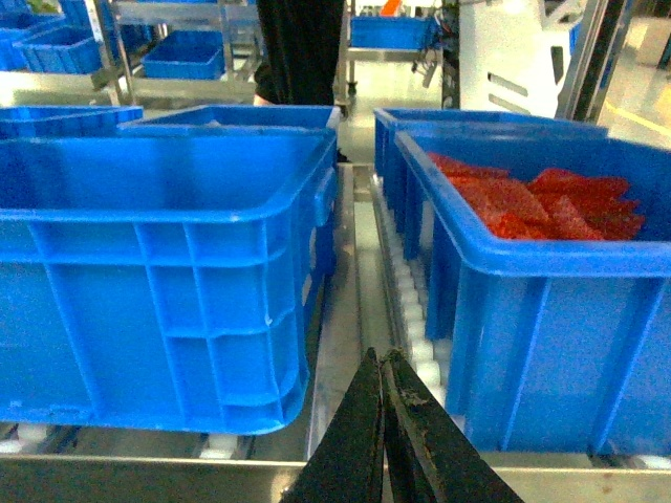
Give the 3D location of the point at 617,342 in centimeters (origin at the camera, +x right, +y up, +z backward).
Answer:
(16.8, -5.1, -25.4)

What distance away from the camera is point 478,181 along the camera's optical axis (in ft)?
1.980

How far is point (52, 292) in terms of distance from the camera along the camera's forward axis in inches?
10.14

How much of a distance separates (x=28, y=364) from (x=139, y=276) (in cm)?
12.1

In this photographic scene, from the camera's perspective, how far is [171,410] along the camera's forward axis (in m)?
0.294

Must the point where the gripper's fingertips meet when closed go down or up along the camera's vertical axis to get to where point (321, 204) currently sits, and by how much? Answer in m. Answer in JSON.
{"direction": "up", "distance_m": 0.067}

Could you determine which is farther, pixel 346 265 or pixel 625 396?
pixel 346 265

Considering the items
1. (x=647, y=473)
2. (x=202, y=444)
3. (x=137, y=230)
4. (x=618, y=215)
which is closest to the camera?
(x=137, y=230)

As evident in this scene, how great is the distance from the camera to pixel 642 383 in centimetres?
26.8

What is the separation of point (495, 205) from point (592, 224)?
0.476 feet

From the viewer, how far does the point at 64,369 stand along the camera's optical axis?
286 millimetres

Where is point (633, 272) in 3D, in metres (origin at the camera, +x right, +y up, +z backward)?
(0.154, -0.007, -0.220)

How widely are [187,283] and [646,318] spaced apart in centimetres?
26.8

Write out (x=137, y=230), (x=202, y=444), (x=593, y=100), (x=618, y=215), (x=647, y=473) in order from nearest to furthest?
(x=137, y=230), (x=647, y=473), (x=202, y=444), (x=618, y=215), (x=593, y=100)

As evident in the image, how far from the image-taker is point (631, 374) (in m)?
0.264

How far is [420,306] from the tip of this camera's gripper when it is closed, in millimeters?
402

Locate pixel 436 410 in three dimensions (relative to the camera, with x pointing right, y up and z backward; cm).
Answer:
(1.8, -2.8, -7.9)

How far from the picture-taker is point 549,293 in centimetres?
23.5

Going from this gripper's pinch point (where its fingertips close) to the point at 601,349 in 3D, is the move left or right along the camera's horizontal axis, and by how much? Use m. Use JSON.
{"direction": "right", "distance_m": 0.151}

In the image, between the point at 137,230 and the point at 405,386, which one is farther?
the point at 137,230

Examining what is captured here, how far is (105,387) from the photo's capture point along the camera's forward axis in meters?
0.290

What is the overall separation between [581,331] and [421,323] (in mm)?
221

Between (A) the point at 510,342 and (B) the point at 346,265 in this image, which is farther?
(B) the point at 346,265

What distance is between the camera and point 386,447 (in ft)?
0.254

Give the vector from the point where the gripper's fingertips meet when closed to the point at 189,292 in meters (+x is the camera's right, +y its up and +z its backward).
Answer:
(-0.100, 0.003, -0.149)

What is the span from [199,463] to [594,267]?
0.845ft

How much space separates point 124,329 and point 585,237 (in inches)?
18.35
